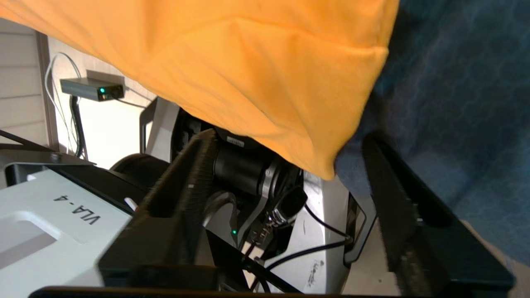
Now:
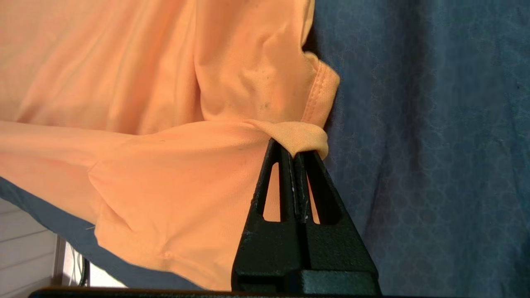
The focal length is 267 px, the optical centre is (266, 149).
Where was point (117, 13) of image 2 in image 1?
out of view
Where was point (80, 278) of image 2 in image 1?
[76, 148]
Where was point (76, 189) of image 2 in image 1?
out of view
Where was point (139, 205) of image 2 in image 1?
out of view
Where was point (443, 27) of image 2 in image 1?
out of view
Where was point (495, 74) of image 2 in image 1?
out of view
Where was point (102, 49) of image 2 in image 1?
out of view
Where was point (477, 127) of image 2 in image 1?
out of view
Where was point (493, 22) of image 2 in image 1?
out of view
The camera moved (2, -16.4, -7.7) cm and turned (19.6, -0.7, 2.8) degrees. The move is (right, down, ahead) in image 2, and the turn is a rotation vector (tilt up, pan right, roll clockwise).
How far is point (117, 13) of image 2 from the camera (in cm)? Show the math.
In image 1: out of view, so can't triangulate
Depth by eye ~ 22.4 cm
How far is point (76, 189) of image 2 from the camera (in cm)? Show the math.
In image 1: out of view, so can't triangulate
Depth by eye ~ 24.6 cm
